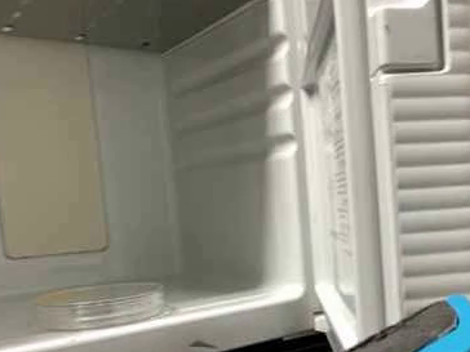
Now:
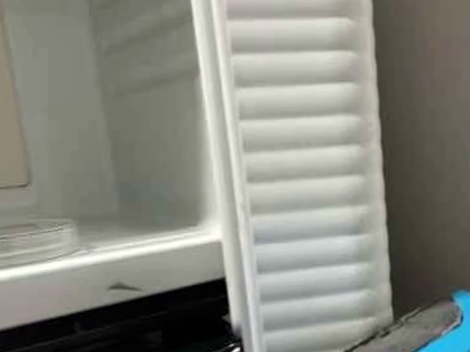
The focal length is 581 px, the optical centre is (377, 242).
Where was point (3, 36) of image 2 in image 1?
[93, 121]
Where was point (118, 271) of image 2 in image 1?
[199, 330]
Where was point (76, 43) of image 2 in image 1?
[154, 126]
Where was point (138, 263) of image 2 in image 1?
[215, 324]
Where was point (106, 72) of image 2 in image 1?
[179, 152]
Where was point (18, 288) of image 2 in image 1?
[117, 345]
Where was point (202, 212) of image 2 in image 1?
[265, 276]
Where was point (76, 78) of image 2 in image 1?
[153, 156]
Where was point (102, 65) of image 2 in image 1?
[176, 145]
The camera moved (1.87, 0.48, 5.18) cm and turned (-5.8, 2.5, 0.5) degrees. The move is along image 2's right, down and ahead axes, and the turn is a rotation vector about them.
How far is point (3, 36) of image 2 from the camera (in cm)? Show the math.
Match in image 1: (93, 121)
Lens distortion: small
Without the rotation = (93, 121) rotated by (5.8, -2.5, -0.5) degrees = (51, 57)
Disparity in x = 51 - 3 = 48 px
Pixels from centre = 51 - 377 = -326 px
Depth = (focal length * move right - pixels from centre * move ahead) / disparity = (581 * 1.87 - (-326) * 5.18) / 48 = (1086.47 - (-1688.68)) / 48 = 2775.15 / 48 = 57.8 cm
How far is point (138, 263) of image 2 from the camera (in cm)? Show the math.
Match in image 1: (215, 324)
Lens distortion: small
Without the rotation = (215, 324) rotated by (5.8, -2.5, -0.5) degrees = (189, 267)
Disparity in x = 189 - 138 = 51 px
Pixels from centre = 189 - 377 = -188 px
Depth = (focal length * move right - pixels from centre * move ahead) / disparity = (581 * 1.87 - (-188) * 5.18) / 51 = (1086.47 - (-973.84)) / 51 = 2060.31 / 51 = 40.4 cm
